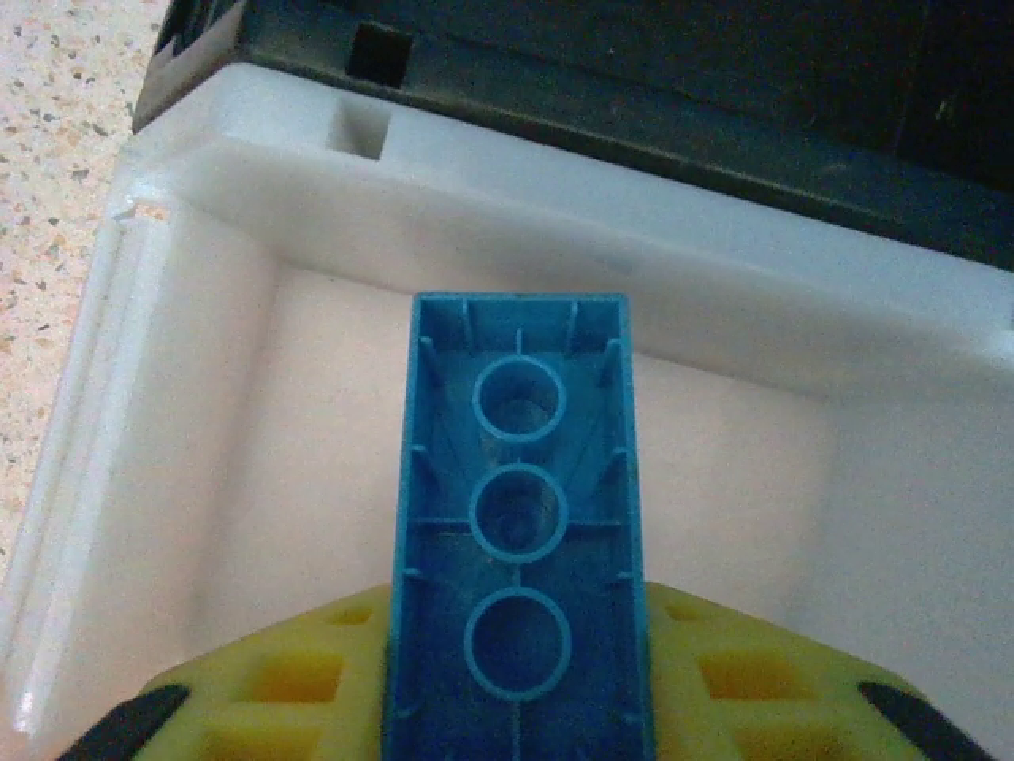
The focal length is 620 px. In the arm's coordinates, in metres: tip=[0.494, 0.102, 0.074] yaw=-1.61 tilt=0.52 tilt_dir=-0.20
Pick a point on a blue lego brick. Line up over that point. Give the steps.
Blue lego brick: at (518, 650)
Spot straight below the gripper: (518, 617)
Gap right in the picture ~ -0.002 m
Gap up in the picture ~ 0.001 m
Picture right, in the arm's axes = (cos(yaw), sin(yaw)) = (cos(-1.61), sin(-1.61)) = (-0.039, -0.999)
Picture up, in the arm's axes = (-sin(yaw), cos(yaw)) = (0.999, -0.039)
Move = gap right * picture right + gap up * picture up = -0.002 * (-0.039, -0.999) + 0.001 * (0.999, -0.039) = (0.001, 0.002) m
Goal = tip + move = (0.494, 0.102) + (0.001, 0.002) = (0.495, 0.104) m
Distance to move = sqrt(0.001**2 + 0.002**2) = 0.002 m
Lined up already (within 0.02 m)? 0.002 < 0.02, so yes
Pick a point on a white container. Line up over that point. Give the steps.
White container: at (149, 543)
Spot straight below the gripper: (518, 617)
Gap right in the picture ~ -0.069 m
Gap up in the picture ~ 0.006 m
Picture right, in the arm's axes = (cos(yaw), sin(yaw)) = (cos(-1.61), sin(-1.61)) = (-0.039, -0.999)
Picture up, in the arm's axes = (-sin(yaw), cos(yaw)) = (0.999, -0.039)
Move = gap right * picture right + gap up * picture up = -0.069 * (-0.039, -0.999) + 0.006 * (0.999, -0.039) = (0.009, 0.069) m
Goal = tip + move = (0.494, 0.102) + (0.009, 0.069) = (0.503, 0.171) m
Distance to move = sqrt(0.009**2 + 0.069**2) = 0.070 m
Lined up already (within 0.02 m)? 0.070 >= 0.02, so no
